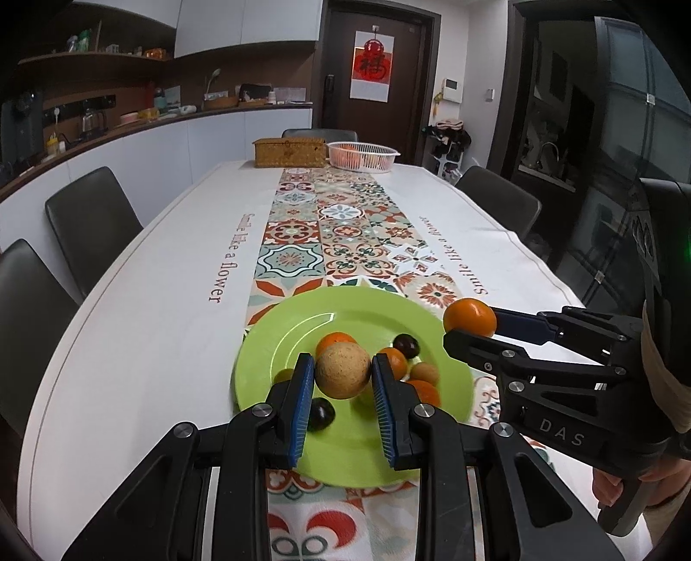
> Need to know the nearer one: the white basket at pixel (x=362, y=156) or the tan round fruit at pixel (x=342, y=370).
tan round fruit
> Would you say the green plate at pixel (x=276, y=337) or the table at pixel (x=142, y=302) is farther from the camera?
table
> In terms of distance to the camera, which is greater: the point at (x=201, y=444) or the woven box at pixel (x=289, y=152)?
woven box at pixel (x=289, y=152)
